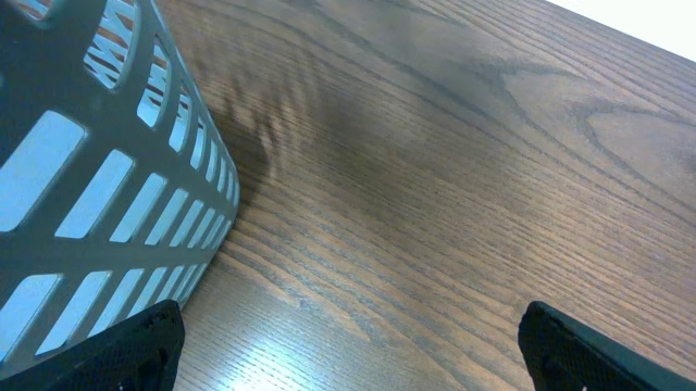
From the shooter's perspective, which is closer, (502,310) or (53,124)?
(53,124)

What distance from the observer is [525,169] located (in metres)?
0.299

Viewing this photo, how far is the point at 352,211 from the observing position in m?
0.287

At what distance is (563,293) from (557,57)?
0.698 ft

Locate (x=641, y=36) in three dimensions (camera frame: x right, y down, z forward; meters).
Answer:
(0.274, -0.152, 0.330)

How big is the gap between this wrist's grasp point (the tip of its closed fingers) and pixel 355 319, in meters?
0.184

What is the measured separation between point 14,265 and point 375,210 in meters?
0.231

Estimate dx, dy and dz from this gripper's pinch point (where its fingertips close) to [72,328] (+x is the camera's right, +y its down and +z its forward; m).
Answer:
(-0.087, 0.008, 0.014)

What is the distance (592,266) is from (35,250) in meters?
0.339

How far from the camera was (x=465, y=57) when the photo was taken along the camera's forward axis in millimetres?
321

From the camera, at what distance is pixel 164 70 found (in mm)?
109

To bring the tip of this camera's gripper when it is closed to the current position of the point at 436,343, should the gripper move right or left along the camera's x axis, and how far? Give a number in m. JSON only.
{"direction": "right", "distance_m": 0.066}

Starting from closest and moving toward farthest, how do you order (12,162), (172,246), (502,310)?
(12,162)
(172,246)
(502,310)

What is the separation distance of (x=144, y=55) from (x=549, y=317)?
12.1cm

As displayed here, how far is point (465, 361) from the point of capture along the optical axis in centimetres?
26.5

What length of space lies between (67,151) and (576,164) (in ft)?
1.121

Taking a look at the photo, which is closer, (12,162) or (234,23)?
(12,162)

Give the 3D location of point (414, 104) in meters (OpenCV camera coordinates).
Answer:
(0.056, -0.080, 0.309)

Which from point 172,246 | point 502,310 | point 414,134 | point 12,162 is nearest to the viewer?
point 12,162

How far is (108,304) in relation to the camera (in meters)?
0.124

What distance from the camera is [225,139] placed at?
29.7 centimetres

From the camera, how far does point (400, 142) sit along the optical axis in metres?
0.301

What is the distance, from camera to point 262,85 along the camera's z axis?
0.309 metres

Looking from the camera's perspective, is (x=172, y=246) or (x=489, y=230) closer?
(x=172, y=246)

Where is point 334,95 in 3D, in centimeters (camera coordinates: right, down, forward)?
(-1.4, -8.9, 30.9)

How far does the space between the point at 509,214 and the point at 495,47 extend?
157 mm

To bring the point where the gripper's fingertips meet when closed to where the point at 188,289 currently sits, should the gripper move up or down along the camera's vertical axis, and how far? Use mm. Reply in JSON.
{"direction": "down", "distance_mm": 24}
